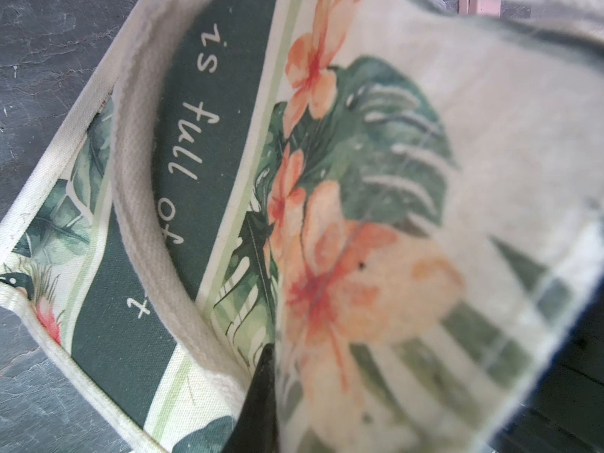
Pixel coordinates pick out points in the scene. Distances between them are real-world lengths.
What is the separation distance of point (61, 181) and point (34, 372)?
17.0 centimetres

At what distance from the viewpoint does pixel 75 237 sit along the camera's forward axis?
0.18 metres

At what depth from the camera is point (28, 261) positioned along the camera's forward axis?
192 millimetres

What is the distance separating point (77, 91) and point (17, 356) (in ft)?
0.74

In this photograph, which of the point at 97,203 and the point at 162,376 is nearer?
the point at 162,376

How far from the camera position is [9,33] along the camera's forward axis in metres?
0.18

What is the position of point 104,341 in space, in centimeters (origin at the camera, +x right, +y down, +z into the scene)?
(-13.8, 7.4, 17.1)

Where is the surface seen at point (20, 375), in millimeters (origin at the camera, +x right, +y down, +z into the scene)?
(-255, 127, 218)

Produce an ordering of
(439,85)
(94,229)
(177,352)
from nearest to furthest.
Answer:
(439,85) → (177,352) → (94,229)

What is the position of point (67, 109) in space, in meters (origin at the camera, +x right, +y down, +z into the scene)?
(-0.202, -0.094, 0.203)

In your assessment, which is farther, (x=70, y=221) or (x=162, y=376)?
(x=70, y=221)

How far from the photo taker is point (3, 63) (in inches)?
7.09

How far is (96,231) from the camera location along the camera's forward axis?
178 mm

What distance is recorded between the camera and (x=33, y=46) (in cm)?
18.6

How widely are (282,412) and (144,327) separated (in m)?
0.13

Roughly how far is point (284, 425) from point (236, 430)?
0.01 metres

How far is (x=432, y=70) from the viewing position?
0.06 m

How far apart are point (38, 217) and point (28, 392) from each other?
0.16 metres

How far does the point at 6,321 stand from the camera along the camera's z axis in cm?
20.5

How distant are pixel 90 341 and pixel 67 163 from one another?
13.4 centimetres

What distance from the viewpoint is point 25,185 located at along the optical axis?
193 millimetres

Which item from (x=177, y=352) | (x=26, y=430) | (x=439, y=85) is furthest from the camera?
(x=26, y=430)

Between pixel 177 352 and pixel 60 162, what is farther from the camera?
pixel 60 162
